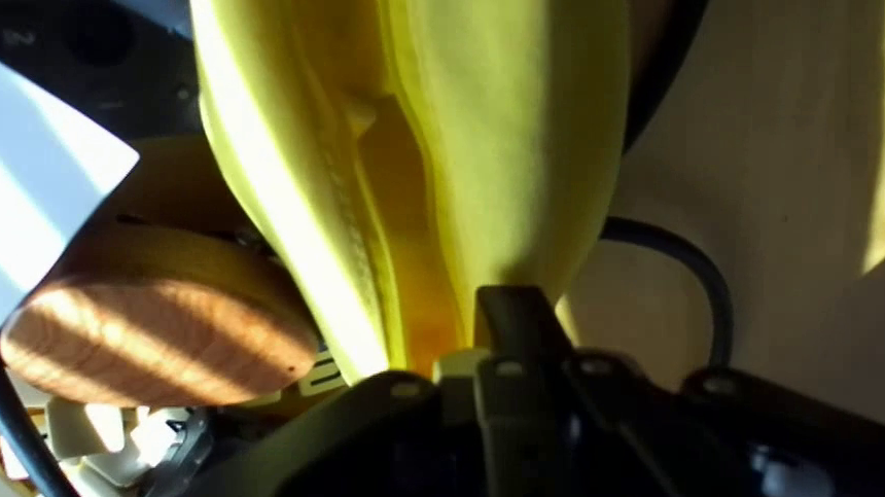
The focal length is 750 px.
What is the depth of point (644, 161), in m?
0.236
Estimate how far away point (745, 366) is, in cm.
31.6
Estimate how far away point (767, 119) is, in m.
0.247
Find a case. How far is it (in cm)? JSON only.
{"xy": [492, 74], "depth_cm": 14.3}
